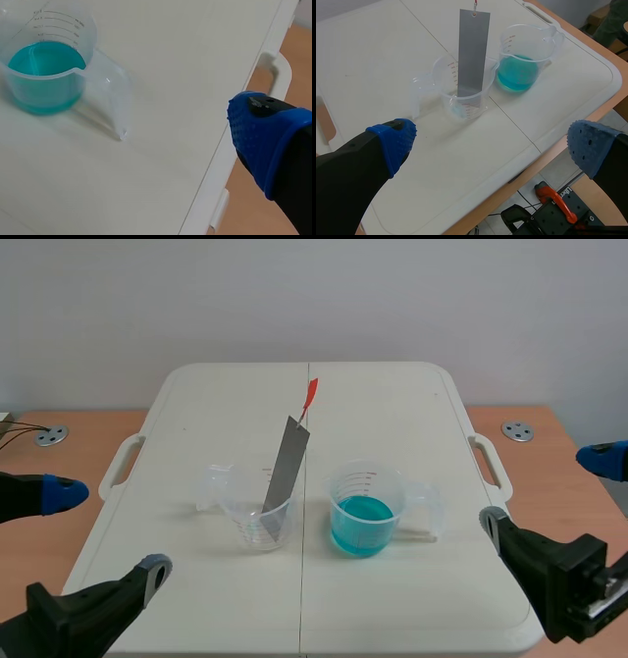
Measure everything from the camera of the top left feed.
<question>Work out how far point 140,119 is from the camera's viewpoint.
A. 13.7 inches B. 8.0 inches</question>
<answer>A.</answer>
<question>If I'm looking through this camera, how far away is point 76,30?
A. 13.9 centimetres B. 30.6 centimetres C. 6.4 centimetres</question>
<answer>B.</answer>
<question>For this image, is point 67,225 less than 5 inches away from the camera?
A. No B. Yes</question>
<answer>A.</answer>
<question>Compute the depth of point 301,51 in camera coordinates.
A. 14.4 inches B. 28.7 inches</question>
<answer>B.</answer>
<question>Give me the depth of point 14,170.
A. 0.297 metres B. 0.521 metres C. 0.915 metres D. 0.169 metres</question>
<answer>A.</answer>
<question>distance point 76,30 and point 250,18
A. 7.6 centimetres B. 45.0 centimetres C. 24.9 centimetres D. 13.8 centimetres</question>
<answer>C.</answer>
